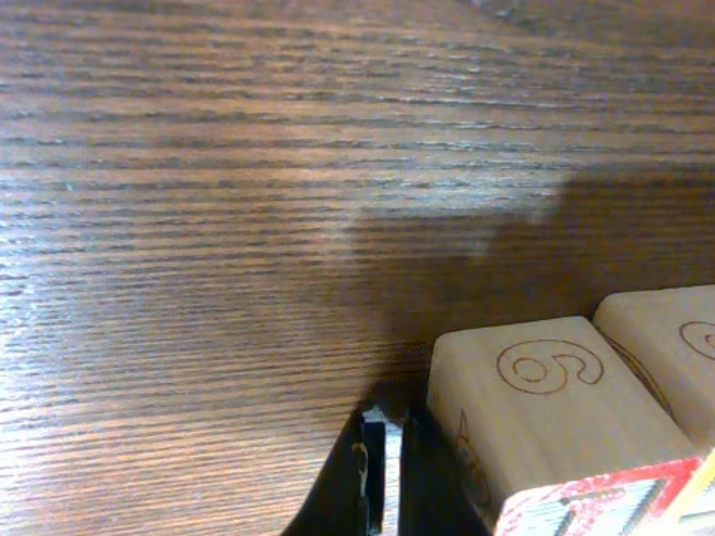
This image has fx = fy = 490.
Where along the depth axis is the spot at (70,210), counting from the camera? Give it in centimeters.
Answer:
6.0 cm.
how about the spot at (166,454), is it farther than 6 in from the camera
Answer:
No.
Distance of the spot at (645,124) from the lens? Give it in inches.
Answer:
2.7 in.
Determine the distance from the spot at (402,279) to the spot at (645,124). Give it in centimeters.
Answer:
4.2 cm.
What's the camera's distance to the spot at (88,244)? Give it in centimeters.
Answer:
6.3 cm.
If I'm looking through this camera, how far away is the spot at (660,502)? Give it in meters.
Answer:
0.070 m.
